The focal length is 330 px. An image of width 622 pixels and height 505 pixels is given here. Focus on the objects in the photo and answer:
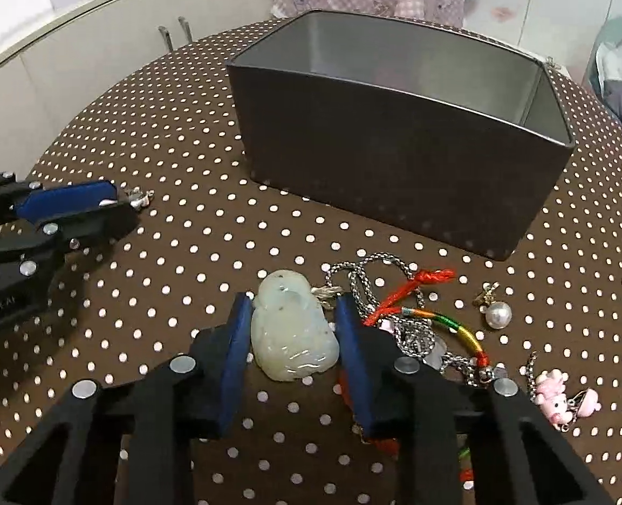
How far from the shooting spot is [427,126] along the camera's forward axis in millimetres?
105

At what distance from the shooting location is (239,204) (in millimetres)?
163

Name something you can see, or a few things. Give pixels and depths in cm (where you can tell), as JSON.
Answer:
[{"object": "open dark metal box", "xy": [401, 172], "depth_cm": 12.6}, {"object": "red cord bracelet", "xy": [404, 294]}, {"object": "pale green jade pendant", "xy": [293, 334], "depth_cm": 11.4}, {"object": "pink pig charm", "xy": [557, 395]}, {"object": "pearl earring", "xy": [497, 315], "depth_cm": 11.7}, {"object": "steel chain", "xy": [363, 284]}]

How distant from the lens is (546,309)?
0.124 m

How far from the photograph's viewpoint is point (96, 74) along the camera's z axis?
53.4 cm

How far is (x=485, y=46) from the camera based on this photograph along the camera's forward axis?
0.138 meters

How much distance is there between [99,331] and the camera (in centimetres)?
12.4

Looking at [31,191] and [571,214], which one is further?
[571,214]

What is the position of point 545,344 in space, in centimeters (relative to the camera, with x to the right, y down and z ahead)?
(10.2, 4.2, 11.5)

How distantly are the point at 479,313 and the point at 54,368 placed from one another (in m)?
0.188

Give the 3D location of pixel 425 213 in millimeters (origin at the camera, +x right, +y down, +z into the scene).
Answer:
(50, -16, 138)

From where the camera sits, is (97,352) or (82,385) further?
(97,352)

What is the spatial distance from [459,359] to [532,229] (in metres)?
0.088

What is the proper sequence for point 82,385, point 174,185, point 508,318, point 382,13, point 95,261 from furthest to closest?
point 382,13
point 174,185
point 95,261
point 508,318
point 82,385

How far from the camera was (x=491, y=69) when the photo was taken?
147 millimetres

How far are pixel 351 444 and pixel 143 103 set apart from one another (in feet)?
0.908

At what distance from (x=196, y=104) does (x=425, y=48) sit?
0.167 m

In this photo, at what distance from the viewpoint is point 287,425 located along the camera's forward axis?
105 mm
